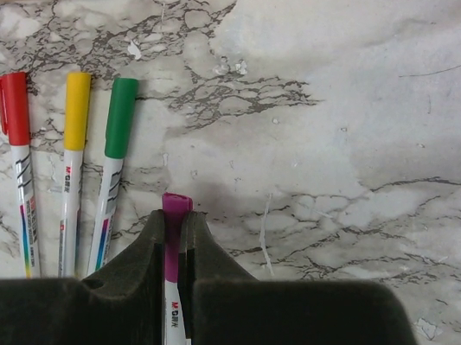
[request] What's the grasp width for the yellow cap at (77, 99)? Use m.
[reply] About 0.011 m.
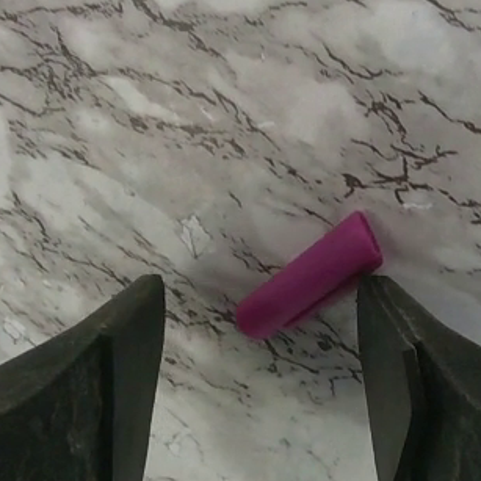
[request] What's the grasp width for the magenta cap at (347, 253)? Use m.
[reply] About 0.013 m.
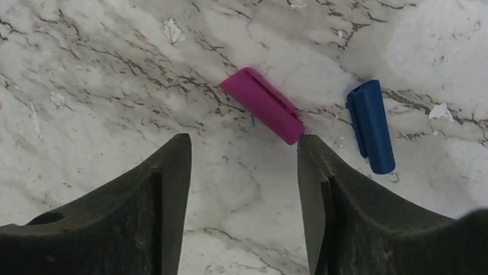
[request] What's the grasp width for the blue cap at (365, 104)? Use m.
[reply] About 0.014 m.
